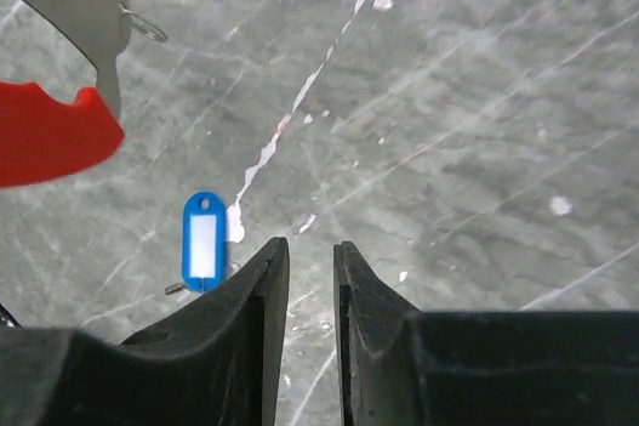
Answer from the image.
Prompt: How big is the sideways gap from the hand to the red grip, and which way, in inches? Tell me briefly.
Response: From here, 2.4 inches to the left.

